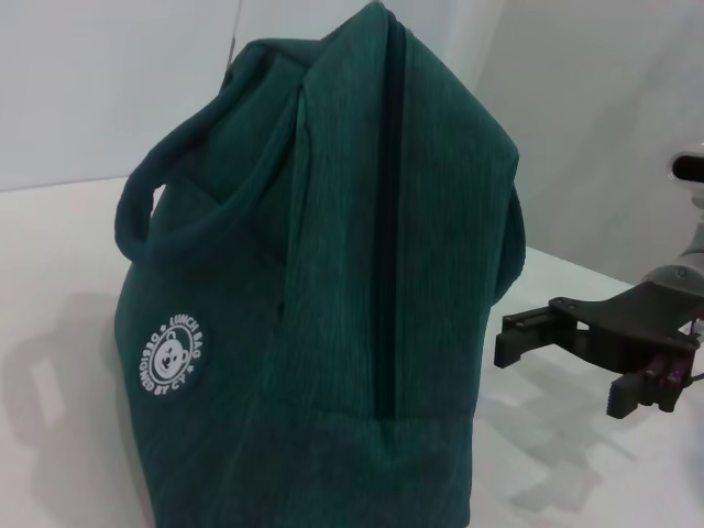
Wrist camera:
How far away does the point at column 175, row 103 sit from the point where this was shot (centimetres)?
~66.2 centimetres
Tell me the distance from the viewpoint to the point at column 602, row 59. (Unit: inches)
~58.1 inches
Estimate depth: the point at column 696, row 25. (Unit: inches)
~56.0 inches
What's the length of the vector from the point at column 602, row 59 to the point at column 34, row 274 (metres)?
~1.384 metres
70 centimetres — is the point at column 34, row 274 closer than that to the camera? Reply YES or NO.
YES
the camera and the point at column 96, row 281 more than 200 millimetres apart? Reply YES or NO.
YES
